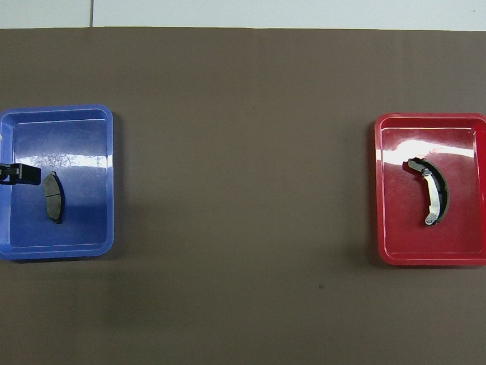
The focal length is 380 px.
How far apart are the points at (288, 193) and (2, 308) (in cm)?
67.2
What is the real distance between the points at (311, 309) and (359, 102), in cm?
48.0
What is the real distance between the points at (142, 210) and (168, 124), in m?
0.203
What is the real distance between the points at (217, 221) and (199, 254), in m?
0.081
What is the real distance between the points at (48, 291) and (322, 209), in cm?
62.4
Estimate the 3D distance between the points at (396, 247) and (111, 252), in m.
0.625
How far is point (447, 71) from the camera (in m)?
0.888
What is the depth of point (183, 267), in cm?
83.9
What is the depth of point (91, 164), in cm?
86.1
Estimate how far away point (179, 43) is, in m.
0.894
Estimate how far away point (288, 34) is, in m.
0.899
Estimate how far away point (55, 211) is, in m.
0.838
